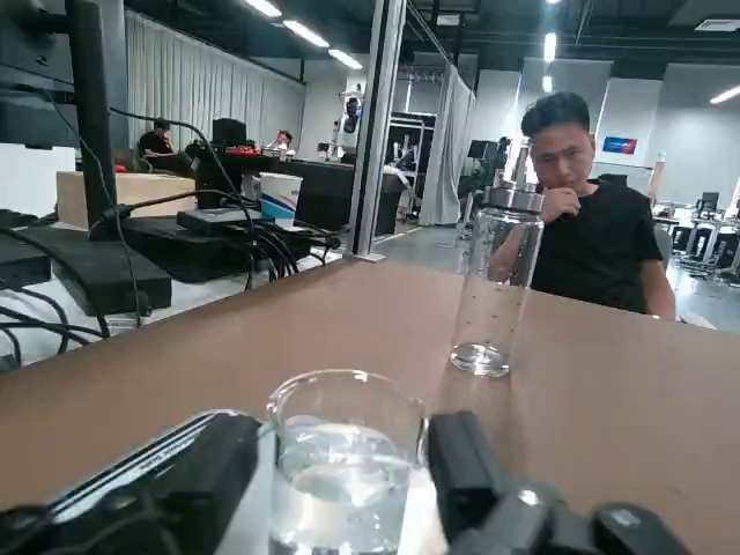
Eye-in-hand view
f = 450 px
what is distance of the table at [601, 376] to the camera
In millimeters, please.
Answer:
435mm
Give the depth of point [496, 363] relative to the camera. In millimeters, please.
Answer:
402mm
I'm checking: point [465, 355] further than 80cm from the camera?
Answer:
no
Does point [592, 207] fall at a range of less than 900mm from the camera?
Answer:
no
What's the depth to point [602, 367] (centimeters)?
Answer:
45.8cm
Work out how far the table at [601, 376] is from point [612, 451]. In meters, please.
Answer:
0.140m
